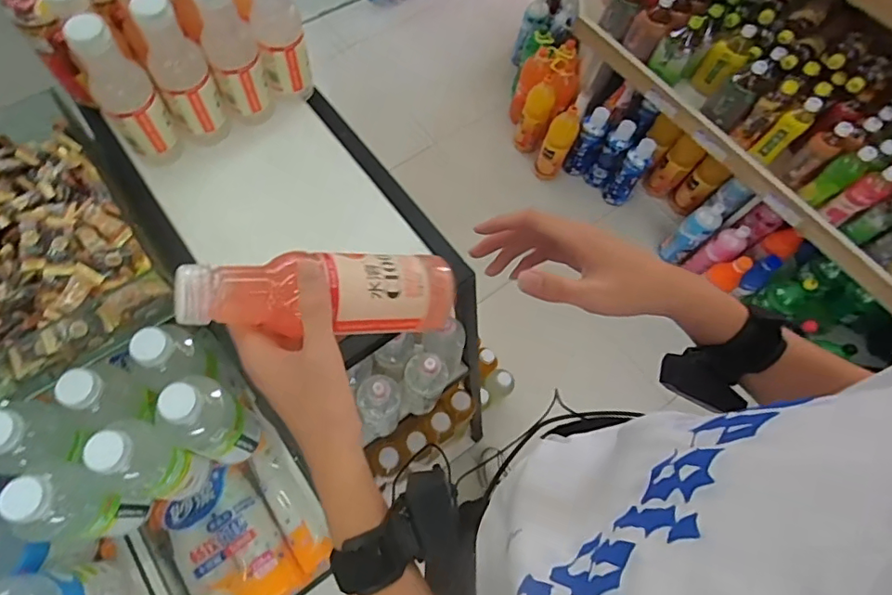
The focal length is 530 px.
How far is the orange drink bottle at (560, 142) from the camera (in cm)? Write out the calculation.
Endpoints: (575, 105), (539, 178)
Actual span ~ 28.2 cm
Span in the image = sqrt((575 - 539)**2 + (178 - 105)**2) = 81 px
Depth = focal length * actual span / span in the image = 530 * 28.2 / 81 = 184.5 cm
